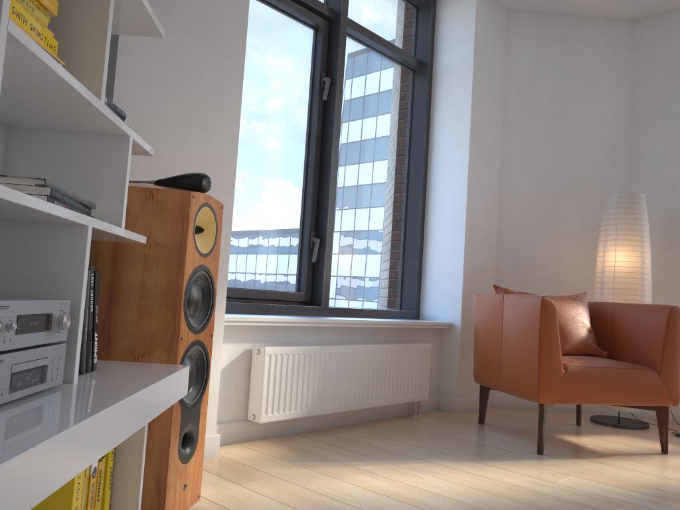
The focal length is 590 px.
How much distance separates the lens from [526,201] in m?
4.40

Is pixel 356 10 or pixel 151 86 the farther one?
pixel 356 10

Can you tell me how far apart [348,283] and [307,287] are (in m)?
0.42

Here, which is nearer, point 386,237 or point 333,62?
point 333,62

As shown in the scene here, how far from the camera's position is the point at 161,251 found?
176 centimetres

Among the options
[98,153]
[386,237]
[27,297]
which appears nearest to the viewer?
[27,297]

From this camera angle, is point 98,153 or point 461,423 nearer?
point 98,153

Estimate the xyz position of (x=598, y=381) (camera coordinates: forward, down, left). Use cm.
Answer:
(301, 65, -132)

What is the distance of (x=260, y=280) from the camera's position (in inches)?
131

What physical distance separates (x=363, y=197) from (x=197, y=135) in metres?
1.68

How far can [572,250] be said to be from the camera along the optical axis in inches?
173

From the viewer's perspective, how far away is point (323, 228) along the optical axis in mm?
3559

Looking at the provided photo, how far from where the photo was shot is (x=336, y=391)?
3.16m

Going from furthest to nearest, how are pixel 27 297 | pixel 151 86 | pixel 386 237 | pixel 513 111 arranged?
pixel 513 111, pixel 386 237, pixel 151 86, pixel 27 297

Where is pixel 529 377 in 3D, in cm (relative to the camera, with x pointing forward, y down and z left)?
(299, 62, -96)

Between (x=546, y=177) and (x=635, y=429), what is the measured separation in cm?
185

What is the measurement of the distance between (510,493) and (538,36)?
138 inches

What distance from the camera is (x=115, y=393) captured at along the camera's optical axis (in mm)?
1147

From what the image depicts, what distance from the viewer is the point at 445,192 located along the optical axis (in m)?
4.18

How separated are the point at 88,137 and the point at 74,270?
0.40m

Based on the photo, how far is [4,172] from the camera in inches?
57.2

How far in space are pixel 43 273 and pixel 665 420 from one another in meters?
3.15

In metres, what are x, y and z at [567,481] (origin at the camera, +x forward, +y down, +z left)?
(2.50, 0.96, -0.97)
